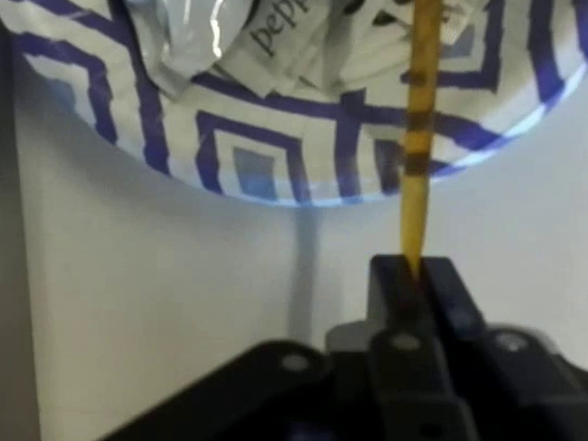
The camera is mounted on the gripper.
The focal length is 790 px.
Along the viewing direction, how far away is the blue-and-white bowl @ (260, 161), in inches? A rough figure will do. Around 7 in
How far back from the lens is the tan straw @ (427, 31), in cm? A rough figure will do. Around 15 cm
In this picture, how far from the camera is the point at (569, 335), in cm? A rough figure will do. Around 21 cm
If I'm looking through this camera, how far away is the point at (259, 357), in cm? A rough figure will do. Around 12 cm
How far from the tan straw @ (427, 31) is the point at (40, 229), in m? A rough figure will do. Around 0.13 m
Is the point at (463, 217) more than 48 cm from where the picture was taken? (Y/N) N
